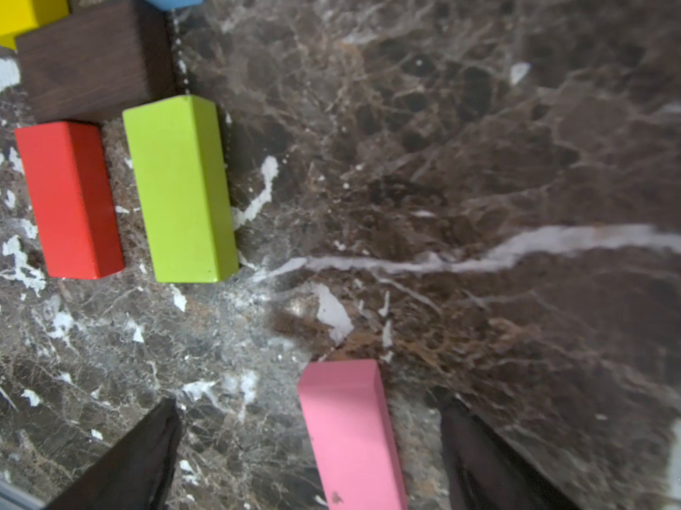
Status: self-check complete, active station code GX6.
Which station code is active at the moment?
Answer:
The active station code is GX6.
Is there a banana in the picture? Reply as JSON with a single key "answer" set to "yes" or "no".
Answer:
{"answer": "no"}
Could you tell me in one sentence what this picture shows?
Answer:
Several colourful rectangular blocks lie on a dark, marbled surface with white veins, with dark gripper fingers visible near the bottom.
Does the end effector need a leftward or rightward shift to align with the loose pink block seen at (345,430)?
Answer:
Right!
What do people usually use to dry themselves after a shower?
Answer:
A towel
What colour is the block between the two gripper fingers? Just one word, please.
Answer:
Pink
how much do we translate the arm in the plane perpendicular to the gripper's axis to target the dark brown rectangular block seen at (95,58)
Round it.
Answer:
I'd say 7 centimeters left and 10 centimeters up.
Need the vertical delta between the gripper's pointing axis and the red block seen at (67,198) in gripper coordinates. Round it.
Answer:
Jog 5 centimeters up.
